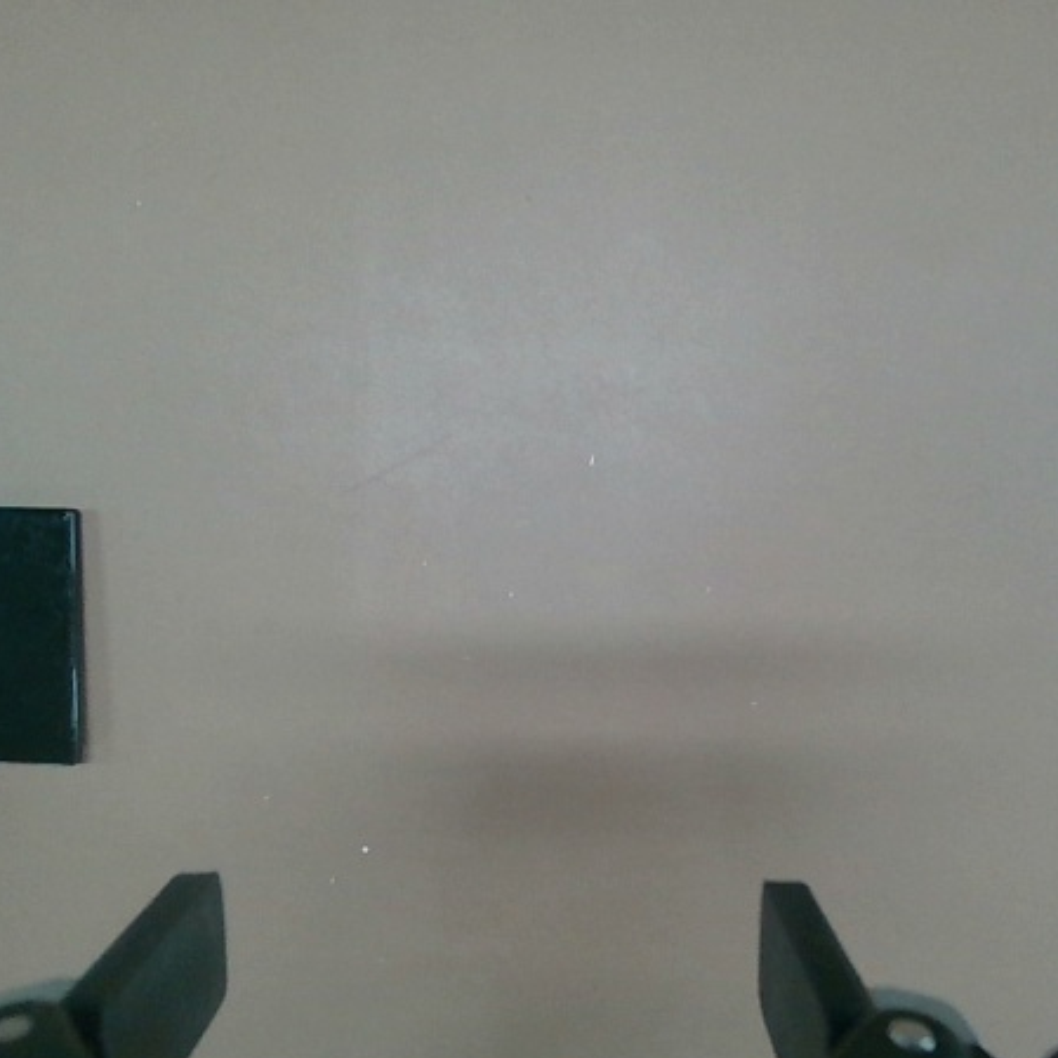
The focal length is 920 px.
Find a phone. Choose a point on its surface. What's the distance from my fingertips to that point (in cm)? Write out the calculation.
Where the fingertips would meet: at (502, 901), depth ≈ 16.4 cm
Phone: at (20, 552), depth ≈ 54.7 cm
Ahead = object depth − fingertip depth = 54.7 − 16.4 = 38.3 cm
Right of the fingertips ≈ -31.7 cm
Down from the fingertips ≈ -7.0 cm
Total distance = √(ahead² + right² + down²) = √(38.3² + (-31.7)² + (-7.0)²) = 50.2 cm
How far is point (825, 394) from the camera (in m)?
0.538
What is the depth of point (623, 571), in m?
0.549
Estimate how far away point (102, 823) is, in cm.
56.7
